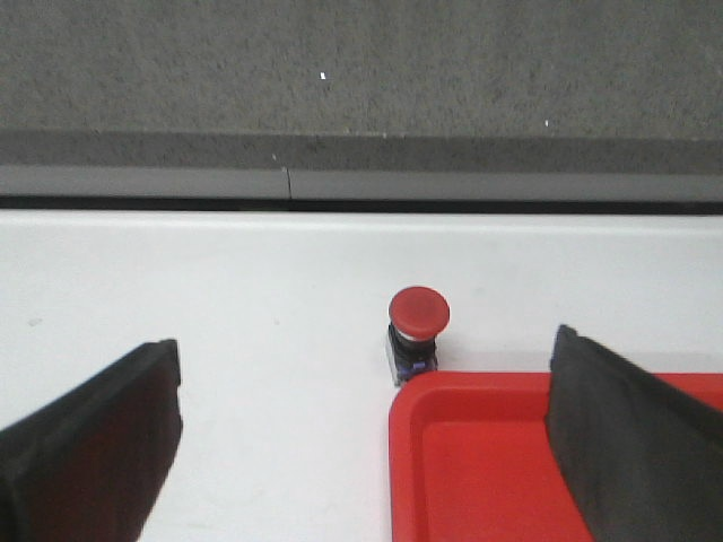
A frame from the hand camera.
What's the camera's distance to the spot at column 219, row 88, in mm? 460 millimetres
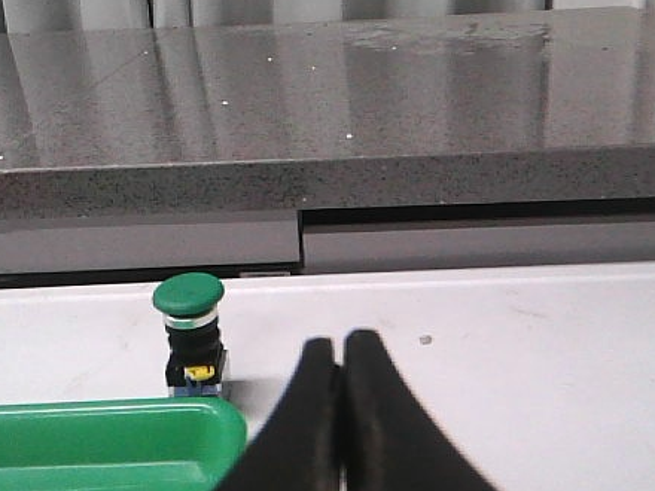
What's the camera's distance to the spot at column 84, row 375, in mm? 471 millimetres
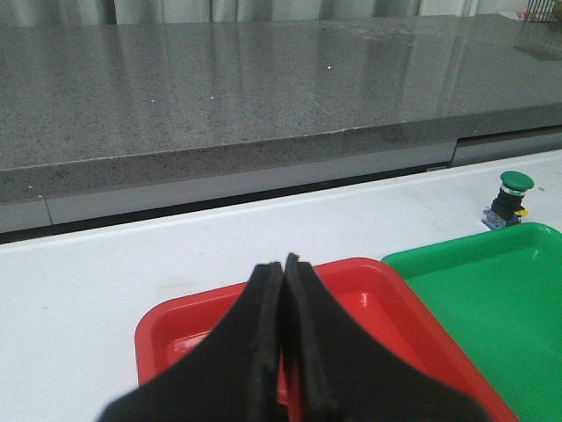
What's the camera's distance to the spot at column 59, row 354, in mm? 389 millimetres
